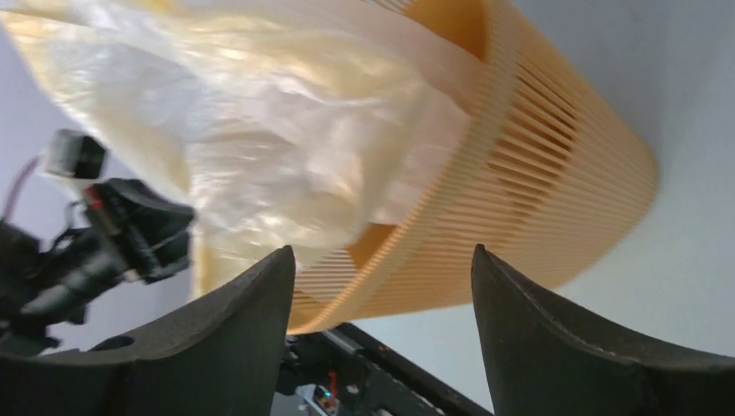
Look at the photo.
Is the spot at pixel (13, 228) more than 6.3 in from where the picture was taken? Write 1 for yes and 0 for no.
1
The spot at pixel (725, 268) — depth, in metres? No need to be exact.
Approx. 0.33 m
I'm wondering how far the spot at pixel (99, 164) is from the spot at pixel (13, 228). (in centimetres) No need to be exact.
Approx. 9 cm
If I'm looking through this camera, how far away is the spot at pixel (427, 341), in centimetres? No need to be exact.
Approx. 56 cm
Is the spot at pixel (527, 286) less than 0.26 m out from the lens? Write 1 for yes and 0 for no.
1
